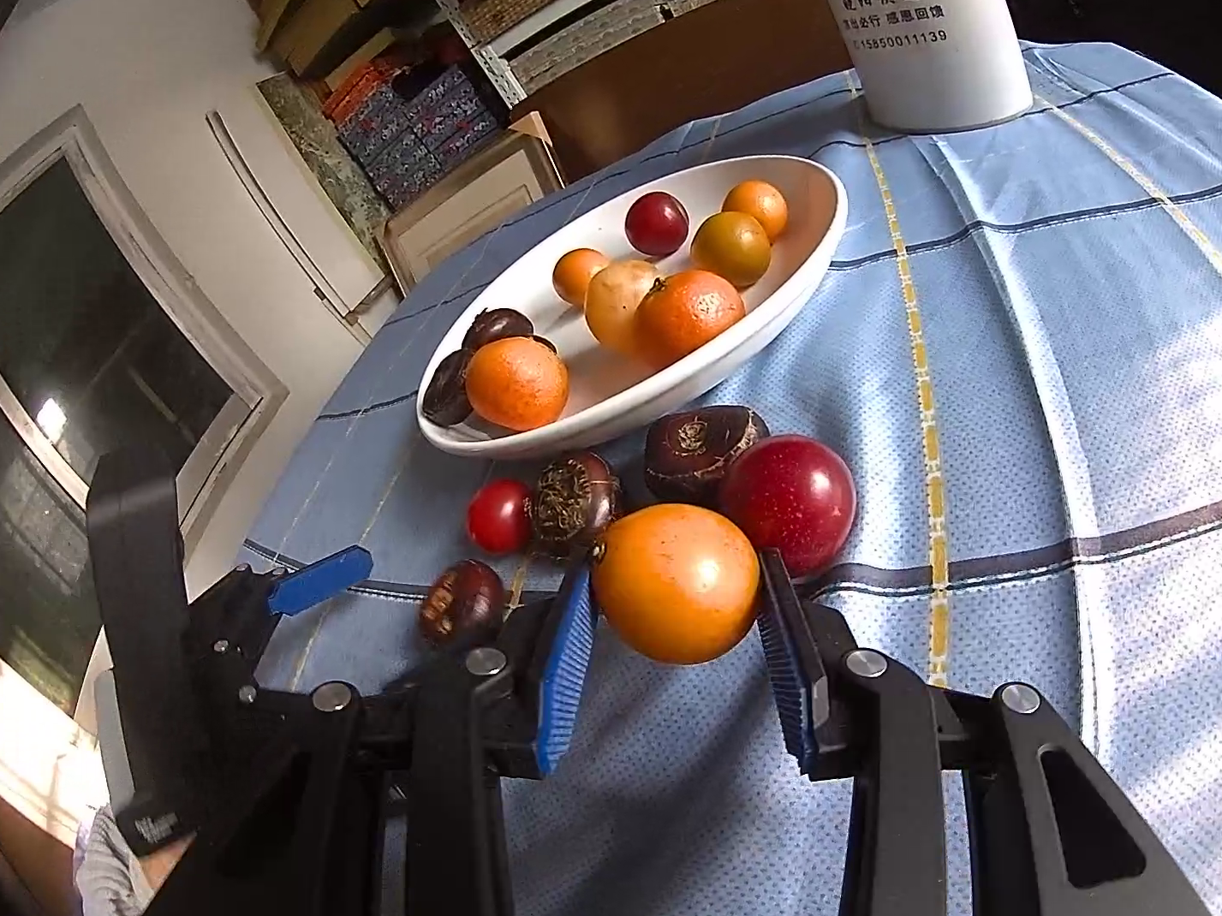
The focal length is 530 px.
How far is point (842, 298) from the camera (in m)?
0.223
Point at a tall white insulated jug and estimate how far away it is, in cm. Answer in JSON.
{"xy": [957, 73], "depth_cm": 26.1}
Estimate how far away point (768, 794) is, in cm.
10.5
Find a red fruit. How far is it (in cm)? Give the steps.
Location: (791, 494)
Edge pixels: (740, 455), (845, 539)
Apparent size = √((845 - 740)² + (539 - 455)²) = 134 px
True size ≈ 3.6 cm
Distance = focal length · true size / apparent size = 530 · 3.6 / 134 = 14.2 cm
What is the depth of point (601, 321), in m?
0.229
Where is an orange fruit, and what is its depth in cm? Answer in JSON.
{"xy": [676, 574], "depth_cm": 10.6}
